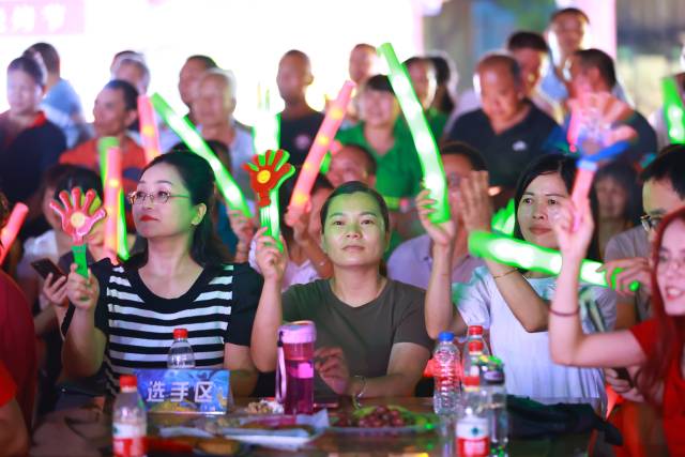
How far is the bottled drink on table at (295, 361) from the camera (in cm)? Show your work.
Opposite edges: (297, 321), (297, 414)
Actual size ≈ 23.8 cm
Apparent size = 414 - 321 = 93 px
Focal length ≈ 1800 px
Distance from the camera = focal length · actual size / apparent size = 1800 · 23.8 / 93 = 460.6 cm
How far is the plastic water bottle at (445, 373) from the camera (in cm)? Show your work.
Opposite edges: (446, 331), (447, 416)
Actual size ≈ 23.6 cm
Apparent size = √((447 - 446)² + (416 - 331)²) = 85 px
Distance from the camera = focal length · actual size / apparent size = 1800 · 23.6 / 85 = 499.8 cm
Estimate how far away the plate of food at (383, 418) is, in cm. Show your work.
Opposite edges: (329, 419), (438, 419)
Actual size ≈ 26.5 cm
Apparent size = 438 - 329 = 109 px
Distance from the camera = focal length · actual size / apparent size = 1800 · 26.5 / 109 = 437.6 cm
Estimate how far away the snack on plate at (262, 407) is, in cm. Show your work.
Opposite edges: (245, 408), (282, 407)
Actual size ≈ 9.7 cm
Apparent size = √((282 - 245)² + (408 - 407)²) = 37 px
Distance from the camera = focal length · actual size / apparent size = 1800 · 9.7 / 37 = 471.9 cm
